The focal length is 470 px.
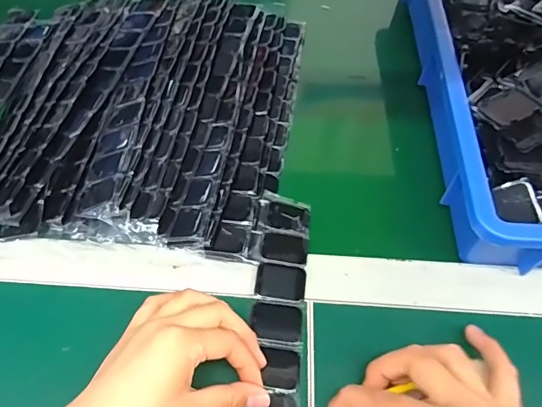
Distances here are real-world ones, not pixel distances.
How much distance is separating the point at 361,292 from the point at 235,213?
0.122 m

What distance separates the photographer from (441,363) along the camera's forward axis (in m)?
0.305

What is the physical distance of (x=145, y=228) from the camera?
1.243ft

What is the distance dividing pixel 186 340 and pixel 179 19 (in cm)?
39.0

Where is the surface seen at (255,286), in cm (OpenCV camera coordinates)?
(-1.4, 6.6, 36.9)

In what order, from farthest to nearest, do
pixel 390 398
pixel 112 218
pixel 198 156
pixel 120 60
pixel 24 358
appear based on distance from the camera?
1. pixel 120 60
2. pixel 198 156
3. pixel 112 218
4. pixel 24 358
5. pixel 390 398

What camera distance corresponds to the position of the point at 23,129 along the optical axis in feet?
1.450

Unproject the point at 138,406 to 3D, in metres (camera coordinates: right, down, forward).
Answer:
(-0.080, 0.120, 0.270)

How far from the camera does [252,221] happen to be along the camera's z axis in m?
0.402

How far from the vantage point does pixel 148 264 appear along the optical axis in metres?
0.377

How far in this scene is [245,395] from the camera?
310mm

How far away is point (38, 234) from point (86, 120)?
0.129m

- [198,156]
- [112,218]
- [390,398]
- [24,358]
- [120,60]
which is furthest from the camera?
[120,60]

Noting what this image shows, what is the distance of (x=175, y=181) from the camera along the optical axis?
0.410 metres

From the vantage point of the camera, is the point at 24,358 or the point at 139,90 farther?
the point at 139,90

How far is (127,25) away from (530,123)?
0.429 m

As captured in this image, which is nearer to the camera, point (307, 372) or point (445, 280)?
point (307, 372)

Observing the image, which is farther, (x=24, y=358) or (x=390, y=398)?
(x=24, y=358)

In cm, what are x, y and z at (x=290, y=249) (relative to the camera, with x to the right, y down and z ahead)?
(1.4, 3.8, 39.3)

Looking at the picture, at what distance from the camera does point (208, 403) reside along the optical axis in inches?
11.70

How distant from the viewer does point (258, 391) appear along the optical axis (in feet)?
1.032

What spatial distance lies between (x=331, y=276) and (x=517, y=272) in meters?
0.147

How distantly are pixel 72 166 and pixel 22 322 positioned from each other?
0.493ft
